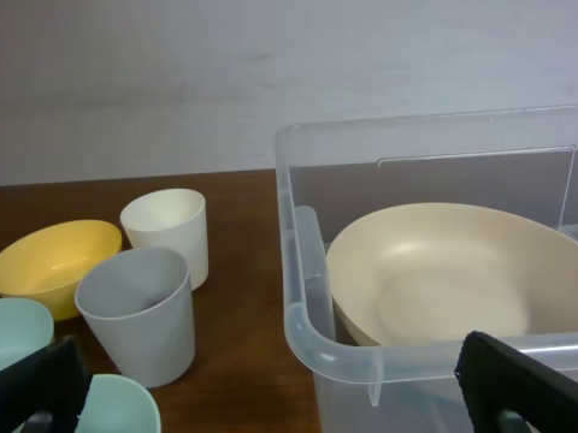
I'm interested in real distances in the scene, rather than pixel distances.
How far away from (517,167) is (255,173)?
0.36 meters

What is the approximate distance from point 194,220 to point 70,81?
399 mm

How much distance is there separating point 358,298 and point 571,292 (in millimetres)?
154

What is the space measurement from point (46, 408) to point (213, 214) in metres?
0.44

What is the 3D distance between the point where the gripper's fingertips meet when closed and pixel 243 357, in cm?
22.8

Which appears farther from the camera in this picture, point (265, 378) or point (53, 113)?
point (53, 113)

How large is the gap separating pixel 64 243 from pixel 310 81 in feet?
1.26

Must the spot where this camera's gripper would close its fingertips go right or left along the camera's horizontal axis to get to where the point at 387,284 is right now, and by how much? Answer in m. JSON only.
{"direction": "right", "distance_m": 0.088}

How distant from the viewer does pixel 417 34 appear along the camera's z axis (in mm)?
539

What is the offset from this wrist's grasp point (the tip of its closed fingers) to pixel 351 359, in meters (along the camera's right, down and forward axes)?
(0.028, 0.022, 0.059)

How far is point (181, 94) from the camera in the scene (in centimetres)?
57.6

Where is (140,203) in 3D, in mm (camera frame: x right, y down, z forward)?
(-139, -12, 361)

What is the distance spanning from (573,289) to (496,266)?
60mm

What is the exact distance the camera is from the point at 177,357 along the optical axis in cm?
28.1

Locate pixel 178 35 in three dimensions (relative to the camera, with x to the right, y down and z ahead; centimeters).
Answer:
(-15.3, -25.2, 53.6)

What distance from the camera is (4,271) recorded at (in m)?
0.36

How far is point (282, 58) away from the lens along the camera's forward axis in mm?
550

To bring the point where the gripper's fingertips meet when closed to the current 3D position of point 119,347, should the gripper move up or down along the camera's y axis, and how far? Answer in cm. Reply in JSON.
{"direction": "down", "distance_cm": 5.2}

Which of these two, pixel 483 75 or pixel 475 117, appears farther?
pixel 483 75

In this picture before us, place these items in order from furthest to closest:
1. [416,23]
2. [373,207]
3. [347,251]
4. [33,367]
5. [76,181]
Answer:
[76,181], [416,23], [373,207], [347,251], [33,367]

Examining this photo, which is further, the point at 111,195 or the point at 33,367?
the point at 111,195

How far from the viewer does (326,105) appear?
584 millimetres

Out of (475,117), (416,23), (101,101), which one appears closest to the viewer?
(475,117)

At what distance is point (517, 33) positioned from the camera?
1.774ft

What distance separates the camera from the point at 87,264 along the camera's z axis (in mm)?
417

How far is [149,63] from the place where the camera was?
555 millimetres

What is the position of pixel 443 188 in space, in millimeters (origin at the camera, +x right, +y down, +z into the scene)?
(157, -29, 401)
